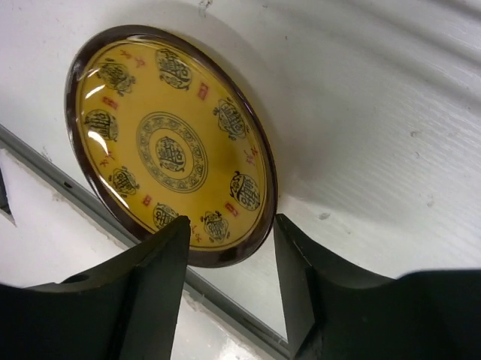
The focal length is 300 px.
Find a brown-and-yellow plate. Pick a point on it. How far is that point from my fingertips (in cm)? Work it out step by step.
Where the fingertips would meet: at (231, 220), depth ~ 14.9 cm
Brown-and-yellow plate: at (169, 140), depth ~ 17.6 cm
Forward = object depth - fingertip depth = 17.6 - 14.9 = 2.7 cm
Right of the fingertips ~ -3.8 cm
Down from the fingertips ~ -4.4 cm
Straight-line distance = sqrt(forward**2 + right**2 + down**2) = sqrt(2.7**2 + (-3.8)**2 + (-4.4)**2) = 6.4 cm
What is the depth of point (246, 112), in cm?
14.3
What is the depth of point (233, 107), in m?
0.146
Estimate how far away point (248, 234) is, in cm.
17.5
